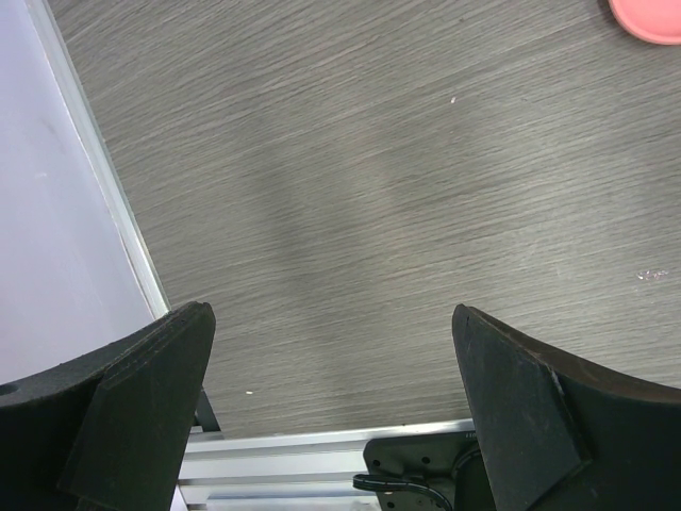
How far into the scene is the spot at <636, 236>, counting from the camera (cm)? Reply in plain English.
The photo places the spot at <636, 236> at a depth of 24.0 centimetres.
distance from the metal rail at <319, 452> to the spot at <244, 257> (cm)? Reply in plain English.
In the real scene, the metal rail at <319, 452> and the spot at <244, 257> are separated by 17.8 centimetres, point to point.
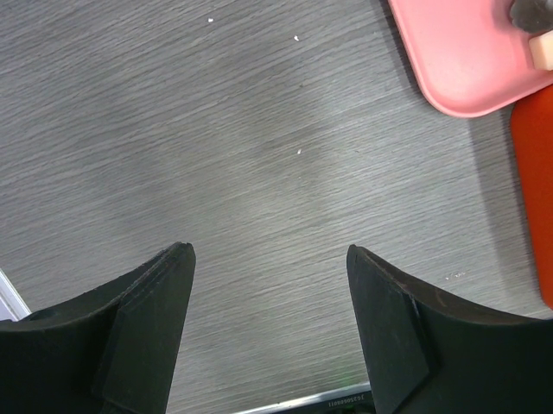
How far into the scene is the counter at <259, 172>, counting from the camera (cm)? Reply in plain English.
The photo places the counter at <259, 172> at a depth of 24.5 centimetres.
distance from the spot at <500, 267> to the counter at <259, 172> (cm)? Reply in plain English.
In the real scene, the spot at <500, 267> and the counter at <259, 172> are separated by 19.9 centimetres, point to point.
